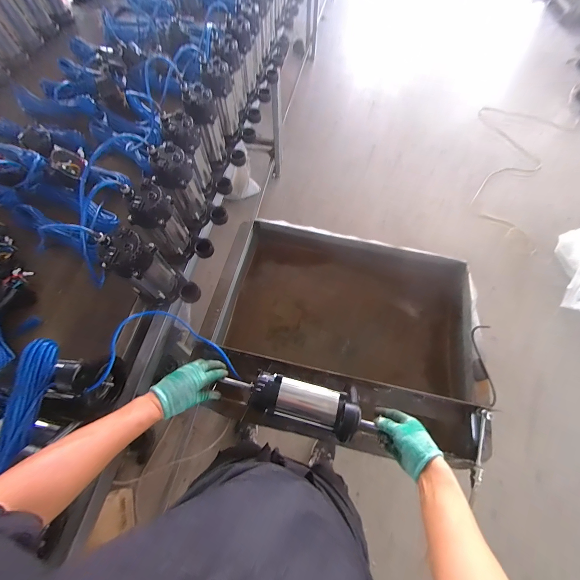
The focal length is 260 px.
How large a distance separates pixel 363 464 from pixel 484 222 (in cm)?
174.2

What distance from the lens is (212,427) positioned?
1307 mm

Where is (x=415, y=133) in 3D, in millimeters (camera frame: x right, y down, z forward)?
(1011, -1255, 2099)

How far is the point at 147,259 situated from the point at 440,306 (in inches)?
34.06

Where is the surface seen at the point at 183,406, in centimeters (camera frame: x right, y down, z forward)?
(-22.2, 24.2, 54.8)

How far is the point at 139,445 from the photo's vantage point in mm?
1241

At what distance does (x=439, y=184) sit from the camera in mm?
1921

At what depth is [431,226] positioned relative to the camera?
6.190ft

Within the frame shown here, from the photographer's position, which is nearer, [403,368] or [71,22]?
[403,368]

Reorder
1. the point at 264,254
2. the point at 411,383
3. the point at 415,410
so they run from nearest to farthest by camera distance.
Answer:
1. the point at 415,410
2. the point at 411,383
3. the point at 264,254

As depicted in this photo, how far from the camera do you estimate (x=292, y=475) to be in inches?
17.18

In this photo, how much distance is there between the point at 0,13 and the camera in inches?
41.69

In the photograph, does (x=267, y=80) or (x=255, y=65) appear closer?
(x=255, y=65)

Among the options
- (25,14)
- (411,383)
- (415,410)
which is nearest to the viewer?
(415,410)

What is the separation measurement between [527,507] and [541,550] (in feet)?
0.52

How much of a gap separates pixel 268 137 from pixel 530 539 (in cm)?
249.7

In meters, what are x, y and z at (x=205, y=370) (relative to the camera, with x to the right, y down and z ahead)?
(-0.186, 0.177, 0.577)

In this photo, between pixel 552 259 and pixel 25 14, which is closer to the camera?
pixel 25 14

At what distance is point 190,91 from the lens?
2.434ft

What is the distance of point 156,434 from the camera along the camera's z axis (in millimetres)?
1290

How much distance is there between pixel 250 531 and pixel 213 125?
0.94 m

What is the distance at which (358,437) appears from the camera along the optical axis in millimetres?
628

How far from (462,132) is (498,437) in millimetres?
2286
